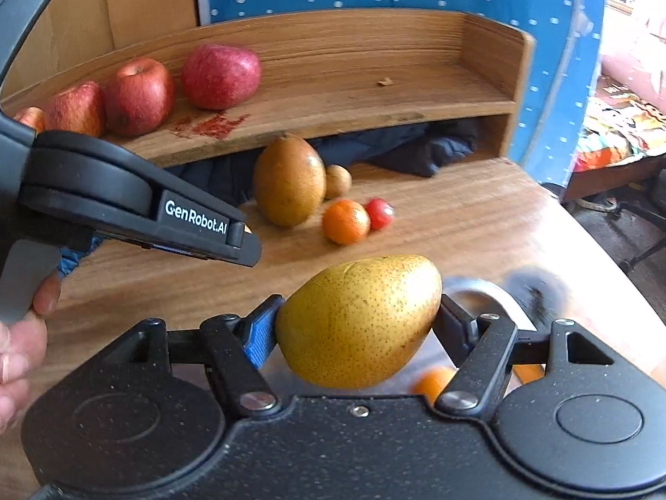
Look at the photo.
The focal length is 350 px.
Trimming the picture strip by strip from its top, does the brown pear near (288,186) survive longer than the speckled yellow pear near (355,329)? no
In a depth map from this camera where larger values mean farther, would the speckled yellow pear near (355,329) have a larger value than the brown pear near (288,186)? no
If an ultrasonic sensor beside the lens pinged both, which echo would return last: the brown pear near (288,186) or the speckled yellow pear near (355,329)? the brown pear
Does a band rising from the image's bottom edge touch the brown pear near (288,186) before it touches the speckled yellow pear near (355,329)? no
